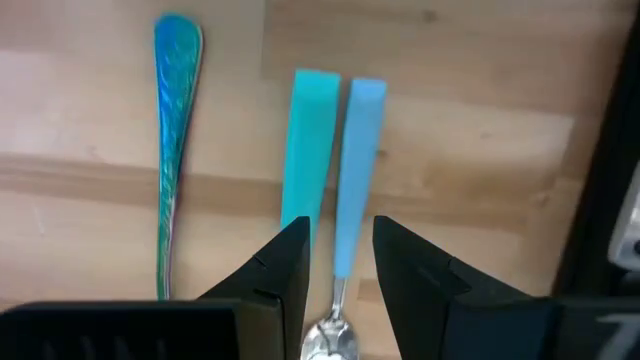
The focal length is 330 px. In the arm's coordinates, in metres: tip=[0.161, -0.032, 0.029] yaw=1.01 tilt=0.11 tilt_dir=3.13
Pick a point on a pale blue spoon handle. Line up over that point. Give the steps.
Pale blue spoon handle: pixel (352, 171)
Where the gripper would land: (348, 199)
Gap right in the picture ~ 0.001 m
Gap up in the picture ~ 0.013 m
Picture right, in the arm's axes = (cos(yaw), sin(yaw)) = (cos(1.01), sin(1.01)) = (0.532, 0.847)
Picture up, in the arm's axes = (-sin(yaw), cos(yaw)) = (-0.847, 0.532)
Move = gap right * picture right + gap up * picture up = 0.001 * (0.532, 0.847) + 0.013 * (-0.847, 0.532) = (-0.010, 0.008) m
Goal = tip + move = (0.161, -0.032) + (-0.010, 0.008) = (0.151, -0.024) m
Length of the move = sqrt((-0.010)**2 + 0.008**2) = 0.013 m
Lined up before moving (within 0.02 m)? 0.013 < 0.02, so yes
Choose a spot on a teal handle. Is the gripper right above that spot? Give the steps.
Teal handle: pixel (312, 150)
Where the gripper would land: (348, 199)
Gap right in the picture ~ -0.015 m
Gap up in the picture ~ 0.022 m
Picture right, in the arm's axes = (cos(yaw), sin(yaw)) = (cos(1.01), sin(1.01)) = (0.532, 0.847)
Picture up, in the arm's axes = (-sin(yaw), cos(yaw)) = (-0.847, 0.532)
Move = gap right * picture right + gap up * picture up = -0.015 * (0.532, 0.847) + 0.022 * (-0.847, 0.532) = (-0.027, -0.001) m
Goal = tip + move = (0.161, -0.032) + (-0.027, -0.001) = (0.134, -0.033) m
Length of the move = sqrt((-0.027)**2 + (-0.001)**2) = 0.027 m
Lined up (within 0.02 m)? 0.027 >= 0.02, so no
